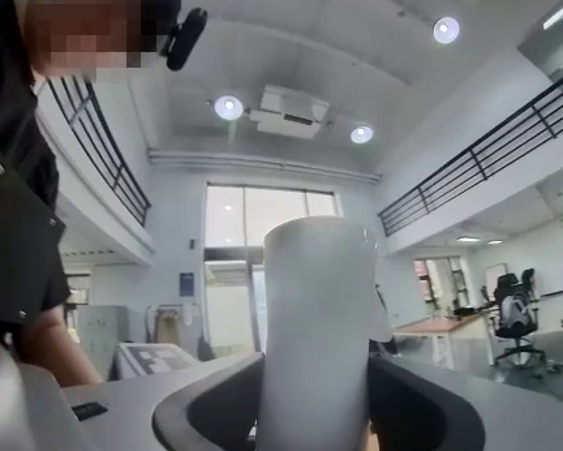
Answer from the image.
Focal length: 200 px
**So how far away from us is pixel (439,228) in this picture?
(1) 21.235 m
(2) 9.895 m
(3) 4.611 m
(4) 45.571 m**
3

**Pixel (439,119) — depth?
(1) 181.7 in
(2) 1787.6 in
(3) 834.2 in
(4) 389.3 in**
1

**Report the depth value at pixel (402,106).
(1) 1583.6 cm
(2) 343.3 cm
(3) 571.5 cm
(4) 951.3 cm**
3

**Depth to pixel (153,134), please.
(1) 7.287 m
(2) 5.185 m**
2

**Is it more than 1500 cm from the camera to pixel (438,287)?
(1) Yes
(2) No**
2

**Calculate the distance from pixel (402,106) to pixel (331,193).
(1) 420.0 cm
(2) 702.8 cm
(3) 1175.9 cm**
1

